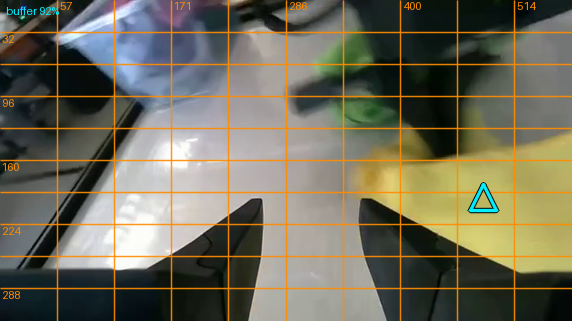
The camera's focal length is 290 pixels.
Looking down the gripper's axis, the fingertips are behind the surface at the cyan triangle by 2.5 inches.
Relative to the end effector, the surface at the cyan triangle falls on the right.
